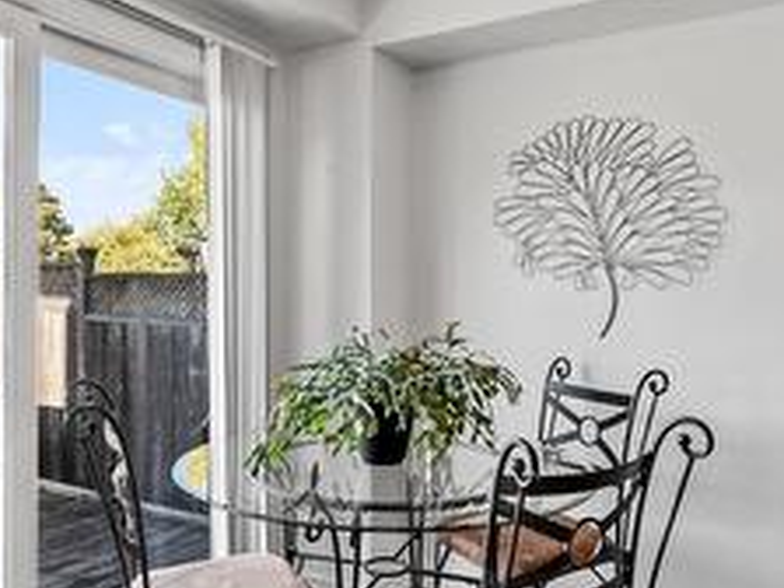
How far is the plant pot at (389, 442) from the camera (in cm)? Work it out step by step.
Edge pixels: (385, 412), (385, 467)
Real span ≈ 14.4 cm
Apparent span = 467 - 412 = 55 px
Focal length ≈ 790 px
Depth = focal length · real span / apparent span = 790 · 14.4 / 55 = 206.8 cm
